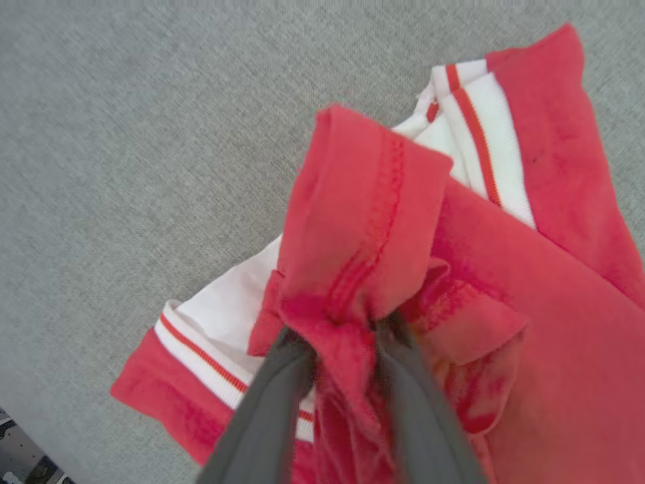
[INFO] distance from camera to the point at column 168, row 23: 127 mm
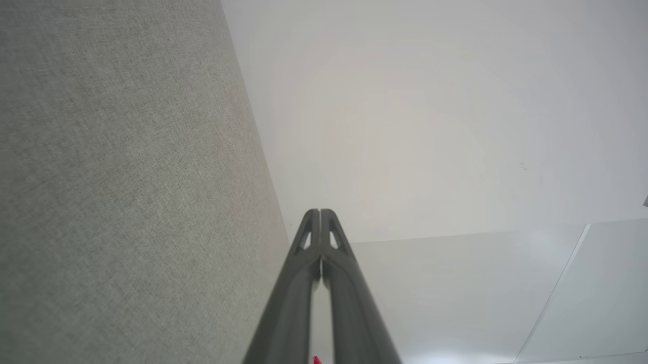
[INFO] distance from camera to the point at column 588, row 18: 434 mm
